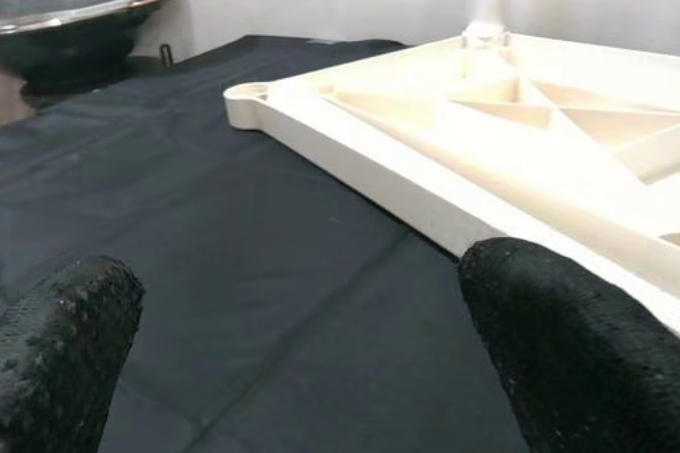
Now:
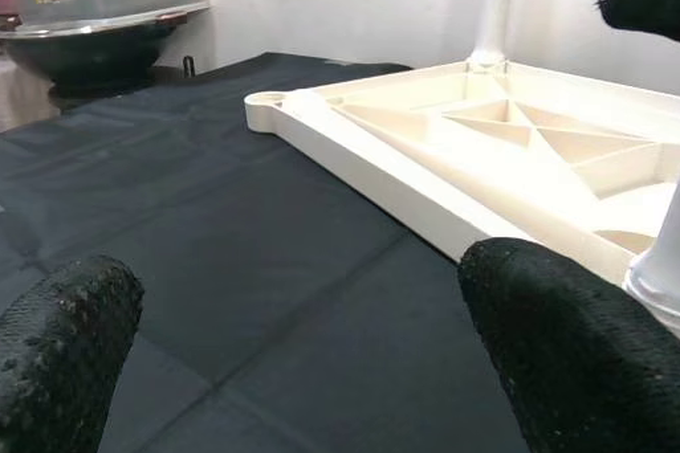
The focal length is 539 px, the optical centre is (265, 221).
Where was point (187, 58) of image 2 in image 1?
[164, 47]
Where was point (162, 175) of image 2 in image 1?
[139, 178]
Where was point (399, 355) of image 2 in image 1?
[412, 381]
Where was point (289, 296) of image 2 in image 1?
[283, 313]
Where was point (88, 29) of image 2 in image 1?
[56, 22]
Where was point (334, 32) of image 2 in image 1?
[317, 9]
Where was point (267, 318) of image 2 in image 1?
[258, 343]
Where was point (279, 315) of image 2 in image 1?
[272, 339]
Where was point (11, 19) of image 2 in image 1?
out of view
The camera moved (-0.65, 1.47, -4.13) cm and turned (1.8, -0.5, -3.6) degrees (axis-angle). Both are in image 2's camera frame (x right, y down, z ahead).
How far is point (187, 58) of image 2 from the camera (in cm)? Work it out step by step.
Match in image 1: (164, 47)
Lens distortion: small
With the camera's turn undone = (164, 47) rotated by (-1.8, 0.5, 3.6) degrees = (180, 60)
Shift in x = 180 − 187 = -7 px, too small to triangulate
Estimated depth ≈ 105.0 cm
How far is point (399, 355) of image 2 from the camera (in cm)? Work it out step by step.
Match in image 1: (412, 381)
Lens distortion: small
With the camera's turn undone = (412, 381) rotated by (-1.8, 0.5, 3.6) degrees = (408, 409)
Shift in y = 409 − 355 = 54 px
Pixels from centre = 409 − 221 = 188 px
Depth = (focal length × move down − pixels from centre × move ahead) ÷ shift = (539 × 1.47 − 188 × (-4.13)) ÷ 54 = (792.33 − (-776.44)) ÷ 54 = 1568.77 ÷ 54 = 29.1 cm
